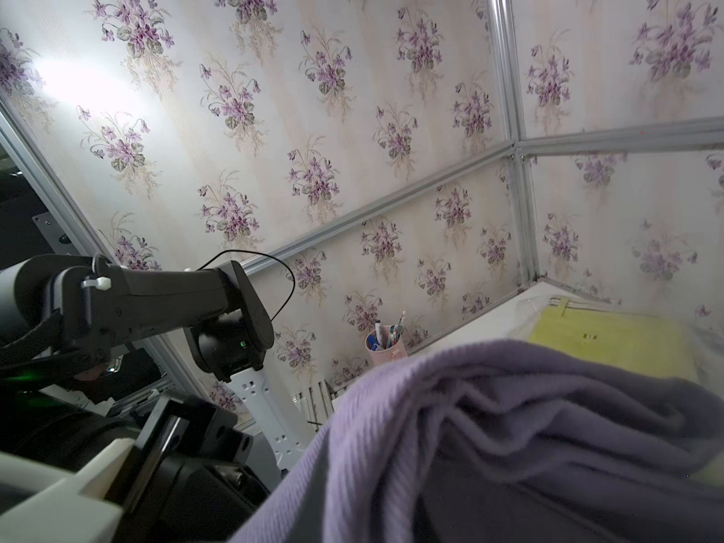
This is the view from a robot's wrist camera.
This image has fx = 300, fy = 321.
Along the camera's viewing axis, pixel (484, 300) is 0.973 m out.
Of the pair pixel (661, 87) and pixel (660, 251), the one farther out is pixel (660, 251).
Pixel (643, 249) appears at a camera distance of 0.663 m.
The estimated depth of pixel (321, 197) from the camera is 0.742 m.
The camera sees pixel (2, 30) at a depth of 0.505 m.
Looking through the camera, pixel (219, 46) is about 0.600 m away.
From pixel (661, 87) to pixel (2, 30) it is 1.133 m.
